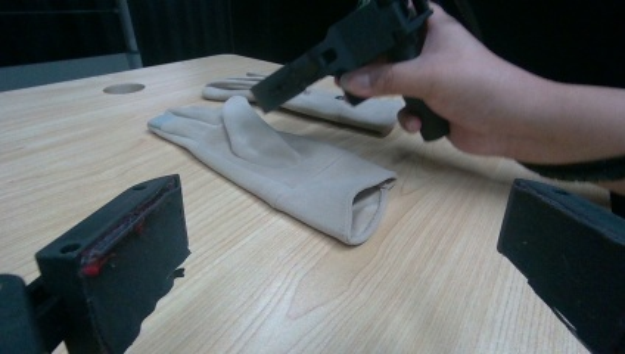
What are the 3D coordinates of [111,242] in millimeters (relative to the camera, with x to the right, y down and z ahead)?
(-39, 13, 61)

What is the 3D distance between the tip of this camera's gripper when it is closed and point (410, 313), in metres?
0.078

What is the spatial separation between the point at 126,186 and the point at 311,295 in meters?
0.160

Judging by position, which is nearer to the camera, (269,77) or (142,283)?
(142,283)

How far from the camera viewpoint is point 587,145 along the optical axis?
0.197m

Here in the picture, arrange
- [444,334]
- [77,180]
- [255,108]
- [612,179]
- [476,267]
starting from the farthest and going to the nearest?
[255,108], [77,180], [612,179], [476,267], [444,334]

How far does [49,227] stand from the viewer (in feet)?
0.624

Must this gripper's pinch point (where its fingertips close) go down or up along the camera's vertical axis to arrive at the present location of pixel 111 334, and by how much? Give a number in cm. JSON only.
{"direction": "down", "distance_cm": 2.2}

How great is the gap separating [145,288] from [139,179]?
0.194 metres

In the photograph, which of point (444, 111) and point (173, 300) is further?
point (444, 111)

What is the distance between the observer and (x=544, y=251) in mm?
77

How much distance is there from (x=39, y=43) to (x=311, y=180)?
1.518m

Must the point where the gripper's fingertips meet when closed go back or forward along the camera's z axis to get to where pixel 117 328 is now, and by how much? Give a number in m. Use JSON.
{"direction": "back", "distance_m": 0.051}

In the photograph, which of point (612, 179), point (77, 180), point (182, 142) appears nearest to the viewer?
point (612, 179)

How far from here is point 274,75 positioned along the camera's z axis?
23.8cm

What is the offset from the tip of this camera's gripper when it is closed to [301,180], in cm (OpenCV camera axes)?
(-1.8, -0.5, 13.4)

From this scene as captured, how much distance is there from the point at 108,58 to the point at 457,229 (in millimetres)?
1700

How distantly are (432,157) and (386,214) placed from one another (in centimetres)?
10.4

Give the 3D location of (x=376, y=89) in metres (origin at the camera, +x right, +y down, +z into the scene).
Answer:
(0.045, -0.062, 0.224)

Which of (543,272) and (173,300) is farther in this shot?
(173,300)

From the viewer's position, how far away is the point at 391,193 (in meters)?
0.238

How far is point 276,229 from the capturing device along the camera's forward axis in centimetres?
19.8

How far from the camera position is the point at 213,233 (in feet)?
0.632

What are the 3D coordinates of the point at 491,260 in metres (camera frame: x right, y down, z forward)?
(0.103, 0.048, 0.183)

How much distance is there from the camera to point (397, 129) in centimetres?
34.2

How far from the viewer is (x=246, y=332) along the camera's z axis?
0.139 meters

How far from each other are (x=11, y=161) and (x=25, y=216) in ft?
0.295
